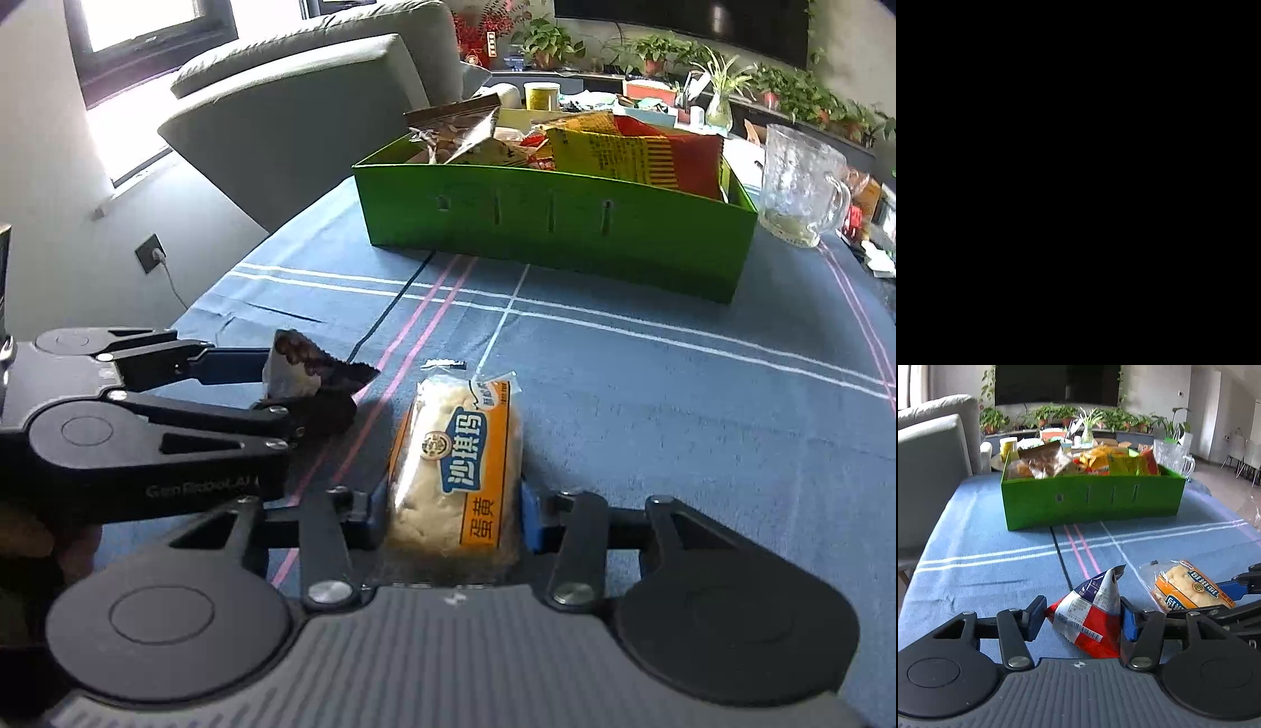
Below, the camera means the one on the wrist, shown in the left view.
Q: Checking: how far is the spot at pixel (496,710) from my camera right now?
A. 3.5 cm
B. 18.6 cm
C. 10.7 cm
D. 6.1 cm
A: A
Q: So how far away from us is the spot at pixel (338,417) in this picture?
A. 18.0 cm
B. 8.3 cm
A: A
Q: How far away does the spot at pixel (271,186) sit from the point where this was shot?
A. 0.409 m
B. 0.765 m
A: B
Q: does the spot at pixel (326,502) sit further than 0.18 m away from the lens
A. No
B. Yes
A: A
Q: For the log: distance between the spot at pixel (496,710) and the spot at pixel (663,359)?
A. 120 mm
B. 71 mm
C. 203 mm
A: C
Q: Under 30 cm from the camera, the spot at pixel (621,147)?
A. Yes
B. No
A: A
